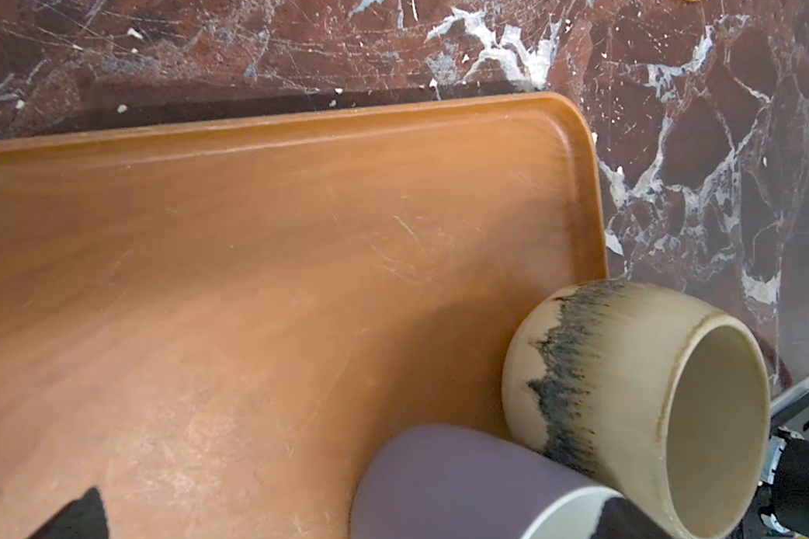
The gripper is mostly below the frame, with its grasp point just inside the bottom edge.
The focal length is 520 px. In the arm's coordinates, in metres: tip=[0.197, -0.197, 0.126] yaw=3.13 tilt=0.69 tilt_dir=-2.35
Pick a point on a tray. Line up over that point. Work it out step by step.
Tray: at (182, 311)
Where the gripper would land: (187, 381)
Offset right in the picture: about -0.002 m
Offset up in the picture: about 0.024 m
Picture right, in the arm's axes = (cos(yaw), sin(yaw)) = (cos(3.13), sin(3.13)) = (-1.000, 0.012)
Picture up, in the arm's axes = (-sin(yaw), cos(yaw)) = (-0.012, -1.000)
Move = offset right * picture right + offset up * picture up = -0.002 * (-1.000, 0.012) + 0.024 * (-0.012, -1.000) = (0.002, -0.024) m
New position = tip + move = (0.197, -0.197) + (0.002, -0.024) = (0.199, -0.221) m
Length of the move = sqrt(0.002^2 + (-0.024)^2) = 0.024 m
Lined up already (within 0.02 m)? 0.024 >= 0.02, so no
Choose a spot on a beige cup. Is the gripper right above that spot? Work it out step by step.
Beige cup: at (633, 379)
Where the gripper would land: (187, 381)
Offset right in the picture: about 0.144 m
Offset up in the picture: about 0.000 m
Picture right, in the arm's axes = (cos(yaw), sin(yaw)) = (cos(3.13), sin(3.13)) = (-1.000, 0.012)
Picture up, in the arm's axes = (-sin(yaw), cos(yaw)) = (-0.012, -1.000)
Move = offset right * picture right + offset up * picture up = 0.144 * (-1.000, 0.012) + 0.000 * (-0.012, -1.000) = (-0.144, 0.002) m
New position = tip + move = (0.197, -0.197) + (-0.144, 0.002) = (0.053, -0.195) m
Length of the move = sqrt((-0.144)^2 + 0.002^2) = 0.144 m
Lined up (within 0.02 m)? 0.144 >= 0.02, so no
